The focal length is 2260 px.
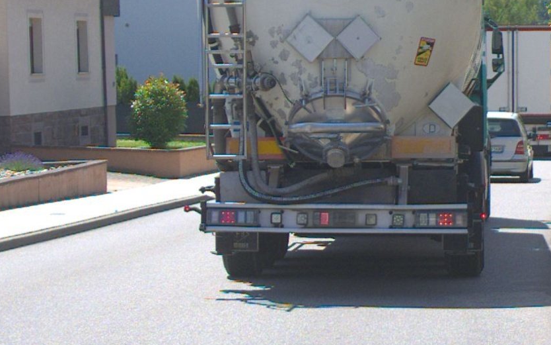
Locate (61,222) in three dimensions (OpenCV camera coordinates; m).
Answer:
(-2.95, 0.68, 31.35)

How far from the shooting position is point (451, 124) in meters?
19.7

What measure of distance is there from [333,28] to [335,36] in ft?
0.21

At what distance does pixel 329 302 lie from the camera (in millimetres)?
19207

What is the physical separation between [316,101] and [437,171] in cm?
132

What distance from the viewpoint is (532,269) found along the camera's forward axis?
23363mm

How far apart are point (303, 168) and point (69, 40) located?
114ft

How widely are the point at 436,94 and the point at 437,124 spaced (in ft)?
1.41

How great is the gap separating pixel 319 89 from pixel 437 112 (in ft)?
3.78

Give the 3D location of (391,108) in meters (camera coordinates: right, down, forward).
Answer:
(0.97, -0.53, 18.93)

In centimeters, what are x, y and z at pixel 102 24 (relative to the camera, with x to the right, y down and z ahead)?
(-441, -373, 5758)

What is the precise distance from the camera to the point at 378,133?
1869cm

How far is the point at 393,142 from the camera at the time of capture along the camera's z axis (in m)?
19.1

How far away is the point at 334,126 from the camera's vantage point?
18.9 meters

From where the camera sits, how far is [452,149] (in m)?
19.5

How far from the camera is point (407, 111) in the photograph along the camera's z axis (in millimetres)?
19230

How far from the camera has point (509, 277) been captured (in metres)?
22.1

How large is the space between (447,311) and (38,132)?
110 ft
